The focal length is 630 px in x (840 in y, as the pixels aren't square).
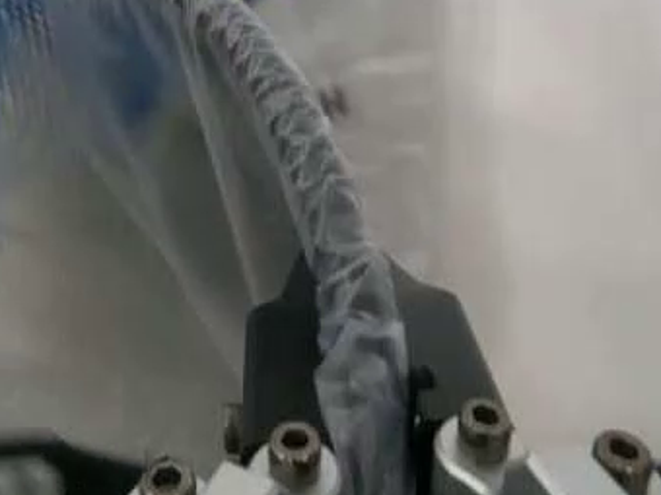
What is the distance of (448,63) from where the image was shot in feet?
1.313

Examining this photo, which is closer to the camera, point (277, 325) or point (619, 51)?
point (277, 325)

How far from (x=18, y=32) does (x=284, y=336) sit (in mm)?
105

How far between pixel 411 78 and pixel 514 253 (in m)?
0.133

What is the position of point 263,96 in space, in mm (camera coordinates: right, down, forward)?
(-13, -21, 118)

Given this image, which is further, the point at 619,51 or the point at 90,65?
the point at 619,51

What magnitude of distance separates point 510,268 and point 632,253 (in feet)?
0.265

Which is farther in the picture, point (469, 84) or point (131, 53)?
point (469, 84)

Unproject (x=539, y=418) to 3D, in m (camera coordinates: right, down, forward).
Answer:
(0.164, 0.102, 0.513)

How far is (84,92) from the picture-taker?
0.545 ft

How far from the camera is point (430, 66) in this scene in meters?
0.390

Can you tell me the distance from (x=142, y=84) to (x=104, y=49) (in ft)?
0.038

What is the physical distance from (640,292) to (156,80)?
1.350 feet

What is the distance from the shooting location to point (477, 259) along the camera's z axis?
462mm

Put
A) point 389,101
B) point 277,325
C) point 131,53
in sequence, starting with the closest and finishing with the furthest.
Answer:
point 277,325
point 131,53
point 389,101

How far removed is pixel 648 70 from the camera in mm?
406

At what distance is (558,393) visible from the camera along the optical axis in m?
0.502

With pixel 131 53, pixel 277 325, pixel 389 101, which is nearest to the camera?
pixel 277 325

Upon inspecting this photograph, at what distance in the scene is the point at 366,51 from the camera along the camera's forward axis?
1.241ft

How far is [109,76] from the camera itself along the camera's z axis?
159mm

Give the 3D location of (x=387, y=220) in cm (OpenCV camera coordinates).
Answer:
(3.6, -1.3, 41.4)

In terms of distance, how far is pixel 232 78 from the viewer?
0.127 metres
